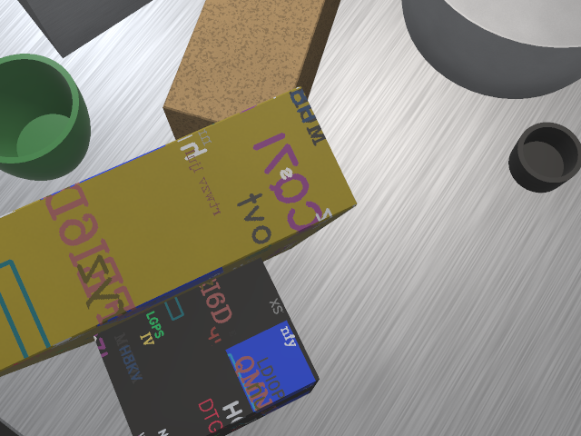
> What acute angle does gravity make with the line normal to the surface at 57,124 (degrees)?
approx. 0 degrees
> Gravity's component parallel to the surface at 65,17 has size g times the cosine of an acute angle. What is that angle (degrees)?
approx. 0 degrees
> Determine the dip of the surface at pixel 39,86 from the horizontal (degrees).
approx. 80 degrees
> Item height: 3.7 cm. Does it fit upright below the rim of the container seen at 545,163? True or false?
false
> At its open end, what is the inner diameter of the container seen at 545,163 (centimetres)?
approx. 3.3 cm
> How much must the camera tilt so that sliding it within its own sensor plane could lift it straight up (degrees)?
approx. 73 degrees
